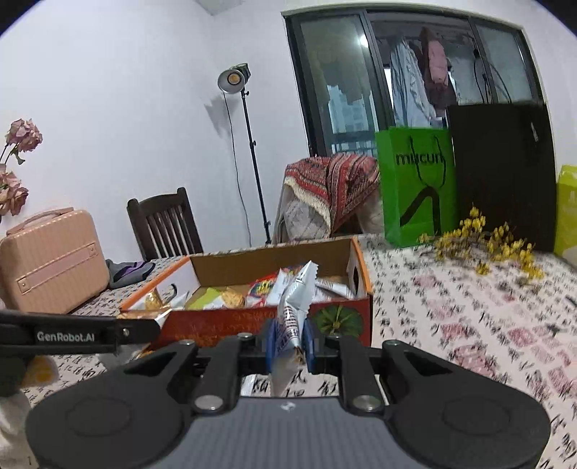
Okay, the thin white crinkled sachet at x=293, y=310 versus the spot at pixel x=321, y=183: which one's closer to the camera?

the thin white crinkled sachet at x=293, y=310

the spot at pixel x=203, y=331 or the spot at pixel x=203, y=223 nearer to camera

the spot at pixel x=203, y=331

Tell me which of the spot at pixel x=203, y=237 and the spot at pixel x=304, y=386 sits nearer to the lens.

the spot at pixel x=304, y=386

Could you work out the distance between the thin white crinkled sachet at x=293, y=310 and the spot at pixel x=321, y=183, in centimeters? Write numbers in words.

one hundred eleven centimetres

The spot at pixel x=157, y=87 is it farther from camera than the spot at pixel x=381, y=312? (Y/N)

Y

